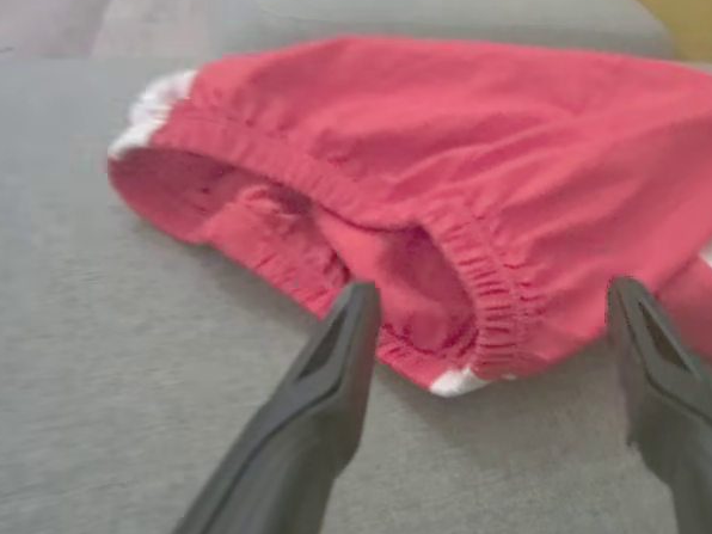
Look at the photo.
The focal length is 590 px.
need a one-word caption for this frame Laundry
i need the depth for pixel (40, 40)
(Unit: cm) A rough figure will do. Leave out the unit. 136
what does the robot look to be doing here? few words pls Handling a piece of clothing
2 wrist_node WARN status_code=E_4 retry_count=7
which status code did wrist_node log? The wrist_node line logged status code E_4.
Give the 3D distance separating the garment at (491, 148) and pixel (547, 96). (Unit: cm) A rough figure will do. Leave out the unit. 6
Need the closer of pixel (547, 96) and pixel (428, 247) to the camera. pixel (428, 247)
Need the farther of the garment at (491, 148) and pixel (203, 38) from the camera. pixel (203, 38)
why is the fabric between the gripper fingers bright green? It isn't green, the fabric is a pinkish red with some white parts.
